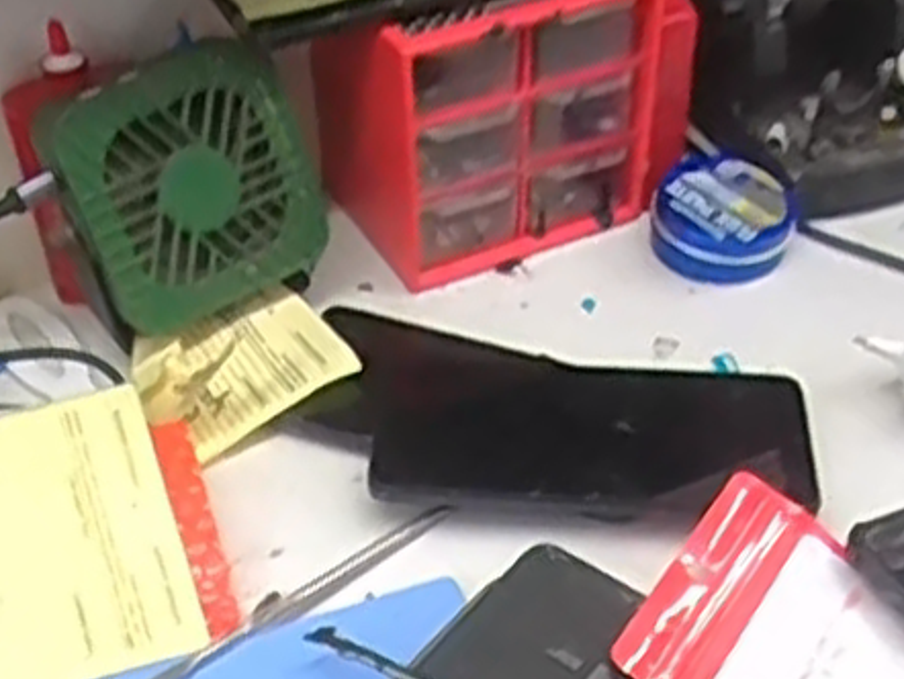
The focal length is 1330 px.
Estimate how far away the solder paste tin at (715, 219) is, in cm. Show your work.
Edge pixels: (650, 219), (797, 219)
Actual size ≈ 6.8 cm
Size in the image = 797 − 650 = 147 px
Distance = focal length × actual size ÷ size in the image = 1330 × 6.8 ÷ 147 = 61.5 cm
